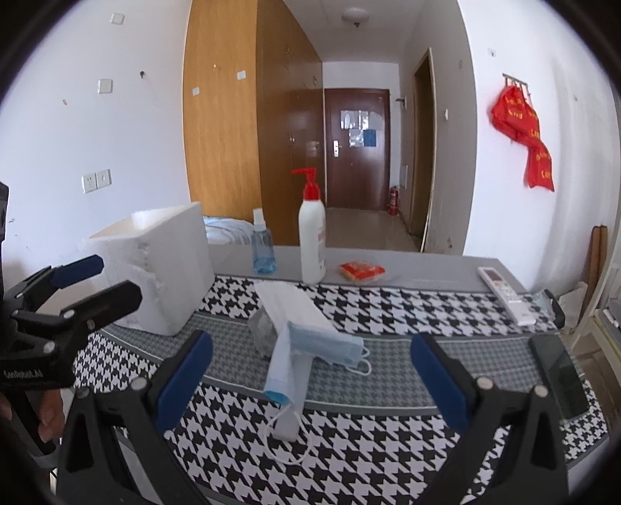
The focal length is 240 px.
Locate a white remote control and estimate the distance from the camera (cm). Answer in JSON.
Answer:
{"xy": [504, 293], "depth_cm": 32.6}

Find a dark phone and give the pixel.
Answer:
[559, 375]

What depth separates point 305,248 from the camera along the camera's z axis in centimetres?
39.8

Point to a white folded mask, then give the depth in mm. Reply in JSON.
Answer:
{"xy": [289, 301], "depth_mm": 316}

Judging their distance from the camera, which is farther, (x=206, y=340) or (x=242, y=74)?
(x=242, y=74)

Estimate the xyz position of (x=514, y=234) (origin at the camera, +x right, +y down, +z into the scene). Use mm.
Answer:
(1259, -184, 1065)

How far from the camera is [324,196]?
378.5 centimetres

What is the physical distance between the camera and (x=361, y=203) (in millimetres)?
3778

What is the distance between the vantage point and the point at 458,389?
6.2cm

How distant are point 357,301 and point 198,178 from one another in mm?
1551

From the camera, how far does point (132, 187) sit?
102.0 cm

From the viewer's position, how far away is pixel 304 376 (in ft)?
0.796

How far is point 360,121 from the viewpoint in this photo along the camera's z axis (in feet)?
10.436

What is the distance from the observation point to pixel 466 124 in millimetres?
999

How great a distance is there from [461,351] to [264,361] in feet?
0.855

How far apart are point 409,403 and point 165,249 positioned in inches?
13.96

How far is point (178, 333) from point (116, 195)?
3.723 ft

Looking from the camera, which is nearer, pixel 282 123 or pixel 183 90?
pixel 183 90

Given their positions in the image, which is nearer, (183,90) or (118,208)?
(118,208)

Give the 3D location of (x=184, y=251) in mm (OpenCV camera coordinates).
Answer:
(-196, -19, 330)
